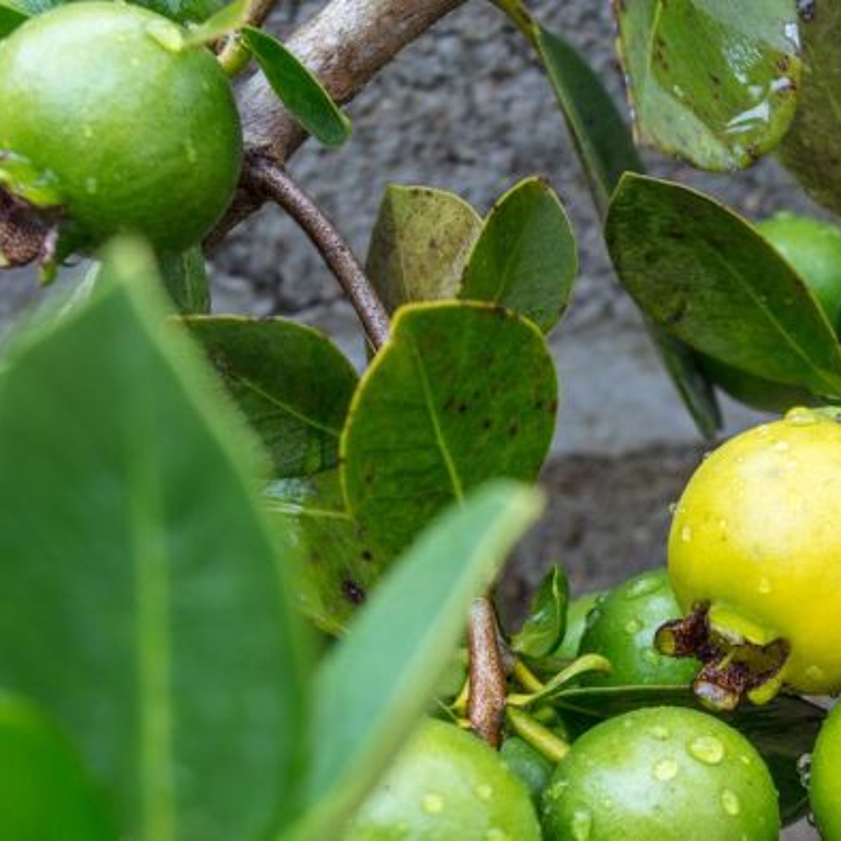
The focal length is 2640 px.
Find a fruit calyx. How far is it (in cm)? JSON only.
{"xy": [724, 660], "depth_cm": 28.9}
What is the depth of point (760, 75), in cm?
32.4
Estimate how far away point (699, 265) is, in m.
0.333
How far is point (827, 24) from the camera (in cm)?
35.8
